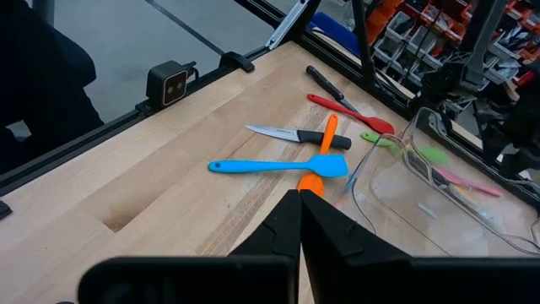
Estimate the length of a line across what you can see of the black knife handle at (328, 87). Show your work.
Real size: about 10.5 cm
Edge pixels: (307, 67), (341, 99)
Apparent size = sqrt((341 - 307)^2 + (99 - 67)^2) = 47 px
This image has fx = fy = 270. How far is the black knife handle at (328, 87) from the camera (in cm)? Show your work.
Distance = focal length * real size / apparent size = 270 * 10.5 / 47 = 60.3 cm
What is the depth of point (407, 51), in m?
2.242
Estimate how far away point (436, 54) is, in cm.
218.3
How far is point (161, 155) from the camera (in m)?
0.323
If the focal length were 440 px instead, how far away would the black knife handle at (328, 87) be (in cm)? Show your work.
Distance = focal length * real size / apparent size = 440 * 10.5 / 47 = 98.3 cm
